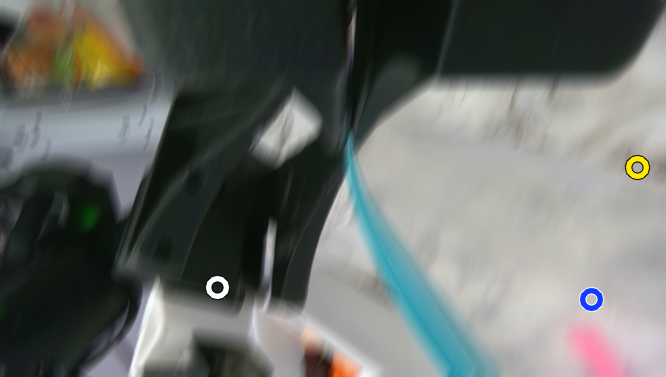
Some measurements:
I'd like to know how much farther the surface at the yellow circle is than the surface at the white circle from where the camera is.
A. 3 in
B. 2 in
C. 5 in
C. 5 in
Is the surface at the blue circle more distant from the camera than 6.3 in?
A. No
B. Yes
B. Yes
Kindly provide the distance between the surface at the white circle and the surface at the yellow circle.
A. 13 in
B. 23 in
A. 13 in
